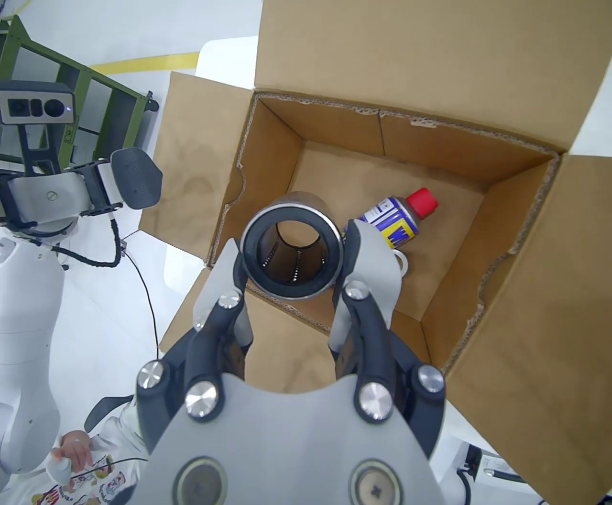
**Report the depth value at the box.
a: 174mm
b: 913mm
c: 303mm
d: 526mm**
a: 174mm

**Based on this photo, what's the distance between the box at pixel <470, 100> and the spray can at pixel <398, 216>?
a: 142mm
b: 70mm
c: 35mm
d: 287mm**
a: 142mm

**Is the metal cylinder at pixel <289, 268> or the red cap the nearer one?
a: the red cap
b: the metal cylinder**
b: the metal cylinder

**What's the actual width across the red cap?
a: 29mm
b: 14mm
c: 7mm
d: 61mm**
a: 29mm

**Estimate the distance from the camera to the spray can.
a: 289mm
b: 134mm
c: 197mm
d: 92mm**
a: 289mm

